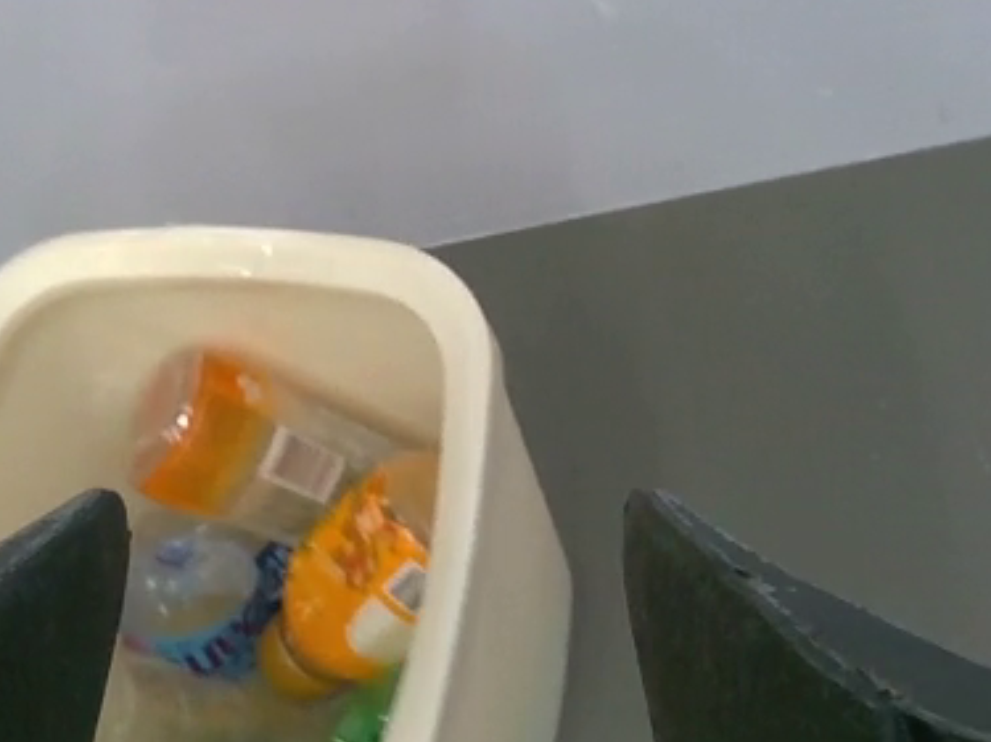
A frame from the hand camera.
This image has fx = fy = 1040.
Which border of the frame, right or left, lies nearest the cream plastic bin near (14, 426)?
Left.
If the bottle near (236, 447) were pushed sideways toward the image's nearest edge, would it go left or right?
Left.
